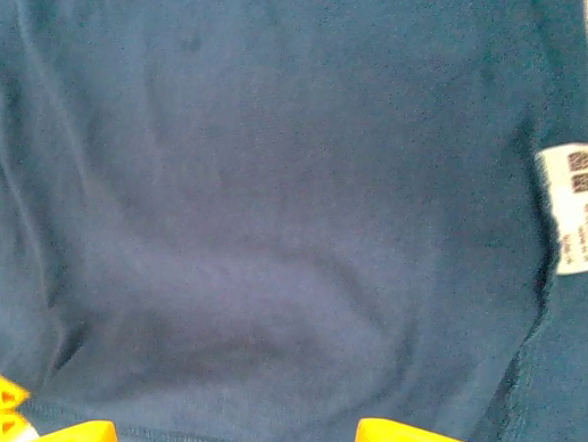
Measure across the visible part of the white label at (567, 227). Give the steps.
Physical span ≈ 3.9 cm
Edges: (567, 144), (567, 275)
Span in pixels = 275 - 144 = 131 px
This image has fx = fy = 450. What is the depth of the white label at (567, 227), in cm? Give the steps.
Distance from the camera = focal length × physical span / span in pixels = 450 × 3.9 / 131 = 13.4 cm
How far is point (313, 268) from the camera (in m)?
0.175
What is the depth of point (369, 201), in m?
0.161
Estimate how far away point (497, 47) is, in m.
0.137
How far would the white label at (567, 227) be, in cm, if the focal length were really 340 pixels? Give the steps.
Distance from the camera = focal length × physical span / span in pixels = 340 × 3.9 / 131 = 10.1 cm
